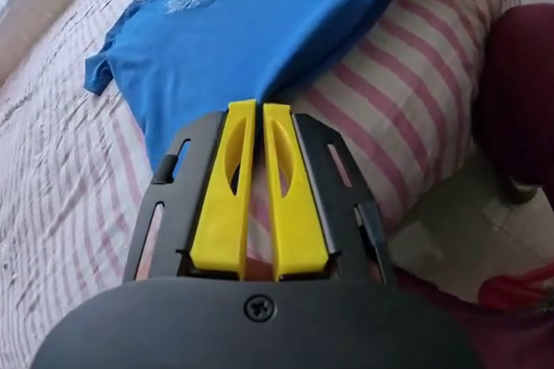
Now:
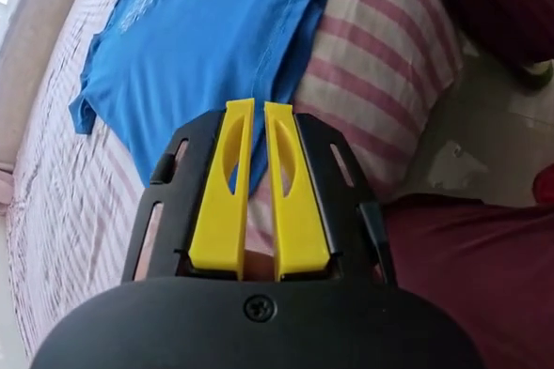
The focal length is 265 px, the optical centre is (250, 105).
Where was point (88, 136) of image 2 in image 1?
[96, 96]
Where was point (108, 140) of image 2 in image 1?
[118, 110]
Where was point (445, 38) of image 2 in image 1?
[460, 138]
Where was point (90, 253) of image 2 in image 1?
[59, 210]
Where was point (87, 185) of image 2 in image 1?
[78, 142]
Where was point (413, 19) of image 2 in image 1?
[445, 117]
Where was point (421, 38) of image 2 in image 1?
[444, 135]
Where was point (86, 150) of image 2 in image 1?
[88, 108]
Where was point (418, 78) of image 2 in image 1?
[428, 166]
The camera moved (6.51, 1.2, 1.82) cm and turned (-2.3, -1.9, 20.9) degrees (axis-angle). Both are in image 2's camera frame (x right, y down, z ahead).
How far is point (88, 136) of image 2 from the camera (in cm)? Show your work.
In image 1: (96, 96)
Lens distortion: too large to triangulate
Estimated depth ≈ 69.5 cm
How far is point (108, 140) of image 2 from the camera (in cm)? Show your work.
In image 1: (118, 110)
Lens distortion: too large to triangulate
Estimated depth ≈ 58.8 cm
